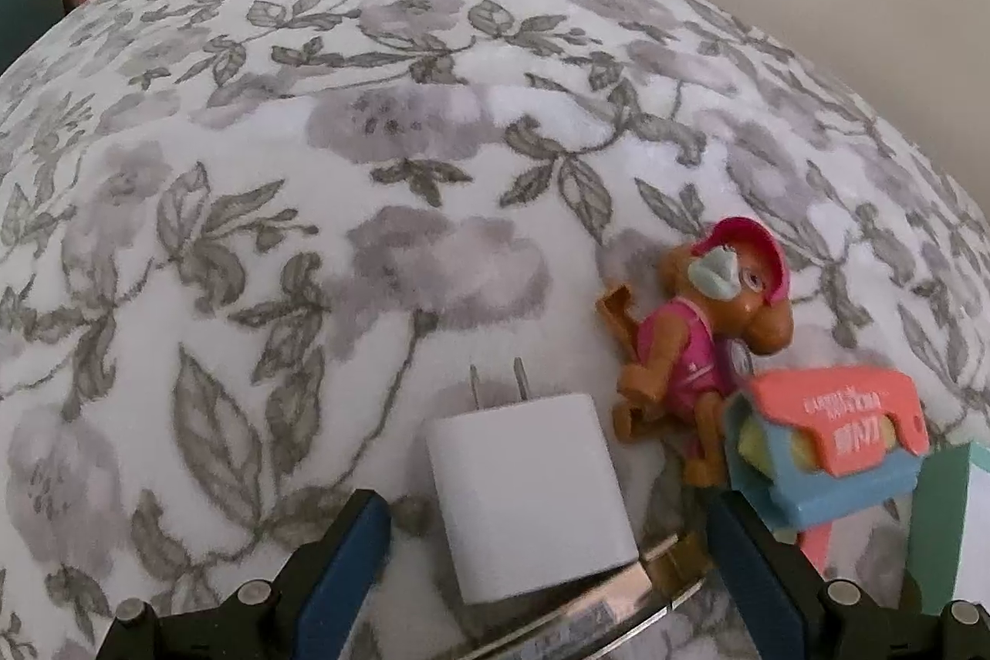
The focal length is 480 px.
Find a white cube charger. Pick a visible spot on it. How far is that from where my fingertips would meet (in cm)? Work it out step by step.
Where the fingertips would meet: pixel (544, 495), depth ≈ 13.1 cm
White cube charger: pixel (532, 503), depth ≈ 10.0 cm
Ahead = object depth - fingertip depth = 10.0 - 13.1 = -3.1 cm
Right of the fingertips ≈ -0.3 cm
Down from the fingertips ≈ -0.6 cm
Straight-line distance = √(ahead² + right² + down²) = √((-3.1)² + (-0.3)² + (-0.6)²) = 3.2 cm
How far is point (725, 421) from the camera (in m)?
0.118
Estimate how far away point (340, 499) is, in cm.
11.5
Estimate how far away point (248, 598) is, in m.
0.065
